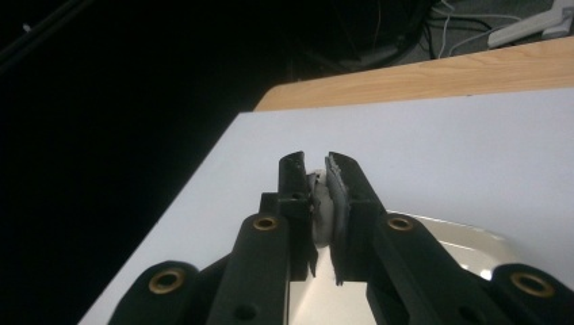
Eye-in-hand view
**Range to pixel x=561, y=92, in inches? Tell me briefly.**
In camera coordinates, pixel x=561, y=92 has a depth of 9.3 inches.

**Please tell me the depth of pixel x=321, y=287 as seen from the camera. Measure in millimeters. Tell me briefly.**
Pixel x=321, y=287 has a depth from the camera of 246 millimeters.

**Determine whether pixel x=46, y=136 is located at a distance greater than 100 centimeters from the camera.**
no

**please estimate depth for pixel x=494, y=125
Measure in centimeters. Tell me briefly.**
The distance from the camera to pixel x=494, y=125 is 25.3 centimeters.

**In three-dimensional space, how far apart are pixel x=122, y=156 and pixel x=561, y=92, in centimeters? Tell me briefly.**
The distance separating pixel x=122, y=156 and pixel x=561, y=92 is roughly 87.7 centimeters.

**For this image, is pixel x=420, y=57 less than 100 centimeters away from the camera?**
no

